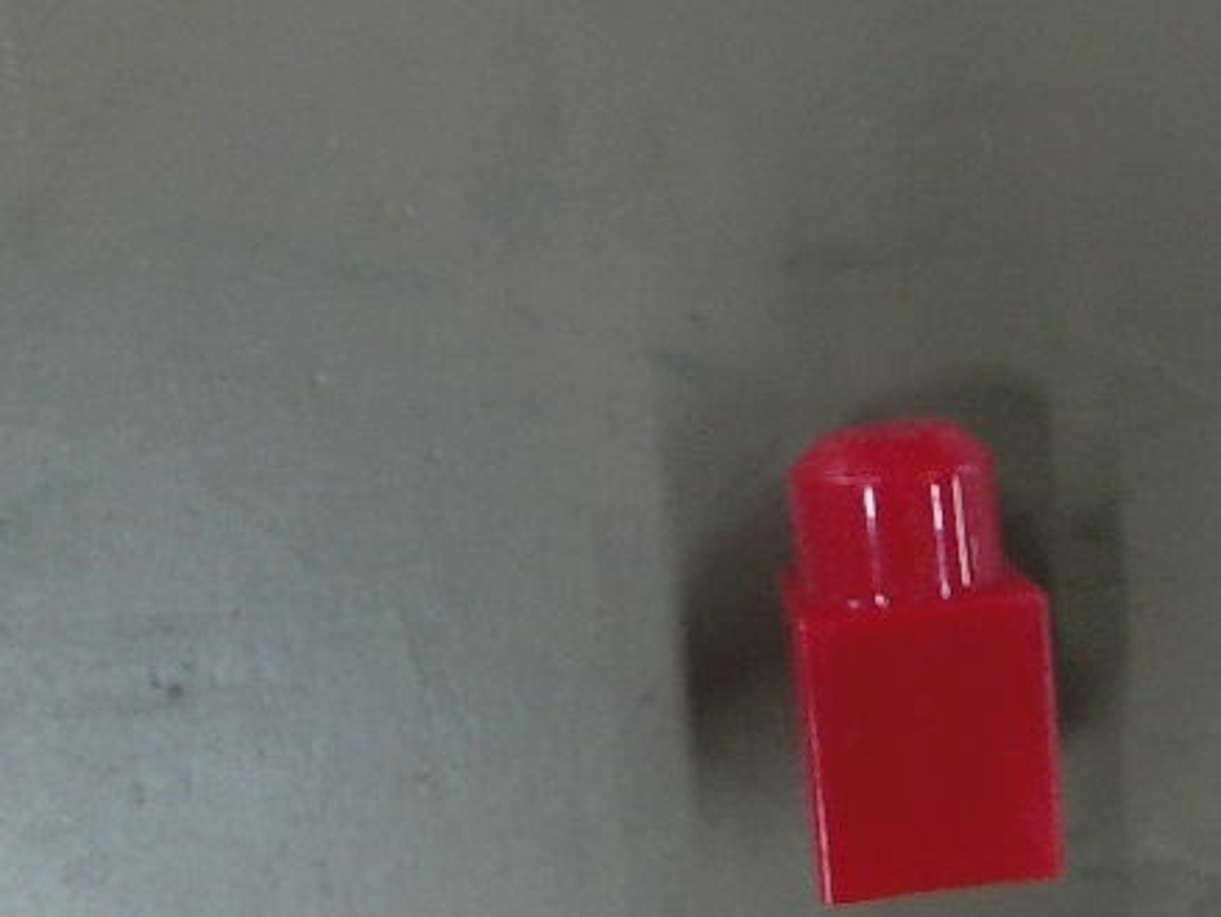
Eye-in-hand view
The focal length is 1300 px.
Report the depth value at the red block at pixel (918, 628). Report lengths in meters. That's 0.157m.
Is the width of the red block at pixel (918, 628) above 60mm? No.
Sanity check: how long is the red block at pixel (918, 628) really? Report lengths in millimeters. That's around 59mm.
